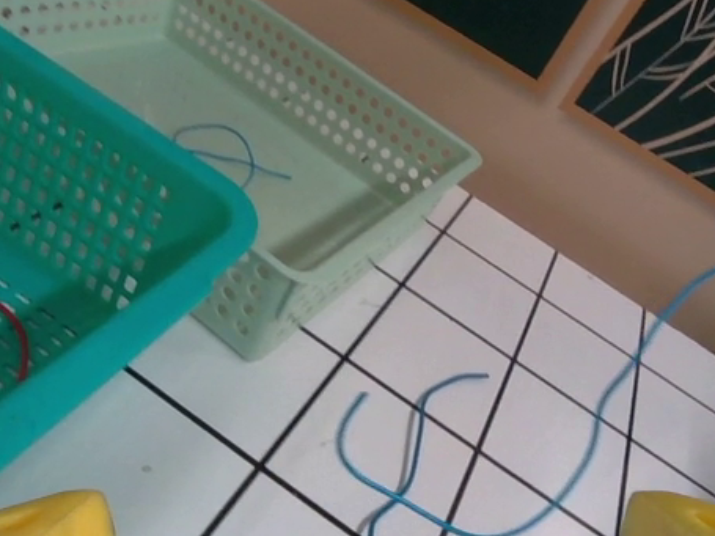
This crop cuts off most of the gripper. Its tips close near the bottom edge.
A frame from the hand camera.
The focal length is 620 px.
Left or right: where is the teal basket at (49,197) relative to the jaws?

Left for the teal basket at (49,197).

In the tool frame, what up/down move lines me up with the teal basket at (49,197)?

Move 25 mm down.

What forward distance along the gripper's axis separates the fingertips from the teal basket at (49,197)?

238 mm from the fingertips.

